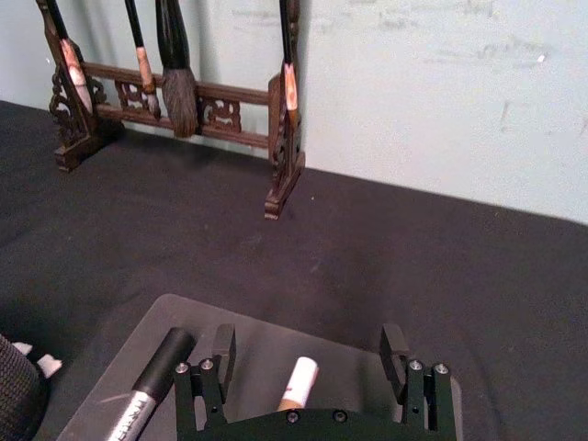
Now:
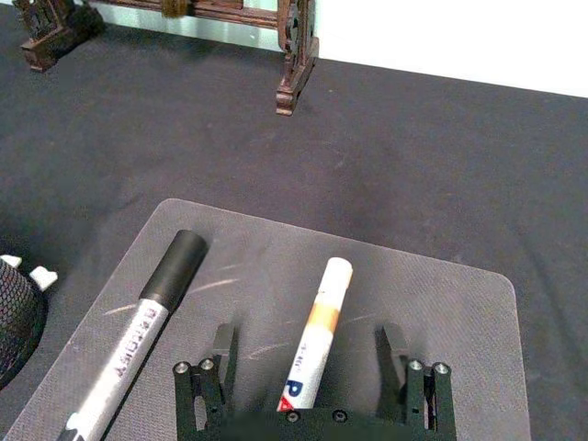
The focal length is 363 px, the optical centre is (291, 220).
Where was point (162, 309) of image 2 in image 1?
[150, 400]
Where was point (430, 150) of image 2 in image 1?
[394, 256]
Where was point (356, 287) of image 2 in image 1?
[322, 380]
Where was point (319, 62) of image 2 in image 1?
[304, 171]
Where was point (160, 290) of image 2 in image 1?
[150, 383]
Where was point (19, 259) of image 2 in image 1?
[30, 347]
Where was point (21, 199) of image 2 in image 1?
[38, 290]
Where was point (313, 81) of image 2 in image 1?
[298, 188]
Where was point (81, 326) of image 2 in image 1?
[78, 414]
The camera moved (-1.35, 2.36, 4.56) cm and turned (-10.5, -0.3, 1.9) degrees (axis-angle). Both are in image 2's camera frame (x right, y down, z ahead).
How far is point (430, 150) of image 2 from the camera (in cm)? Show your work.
Match in image 1: (394, 256)
Lens distortion: small
With the camera's turn undone = (394, 256) rotated by (10.5, 0.3, -1.9) degrees = (396, 186)
Parallax in y = 186 − 150 = 36 px
Pixels from centre = 186 − 220 = -34 px
Depth = (focal length × move down − pixels from centre × move ahead) ÷ parallax = (363 × 2.36 − (-34) × 4.56) ÷ 36 = (856.68 − (-155.04)) ÷ 36 = 1011.72 ÷ 36 = 28.1 cm
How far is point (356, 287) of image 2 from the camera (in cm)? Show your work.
Match in image 1: (322, 380)
Lens distortion: small
With the camera's turn undone = (322, 380) rotated by (10.5, 0.3, -1.9) degrees = (326, 305)
Parallax in x = 326 − 356 = -30 px
Pixels from centre = 326 − 291 = 35 px
Depth = (focal length × move right − pixels from centre × move ahead) ÷ parallax = (363 × (-1.35) − 35 × 4.56) ÷ (-30) = (-490.05 − 159.6) ÷ (-30) = -649.65 ÷ (-30) = 21.7 cm
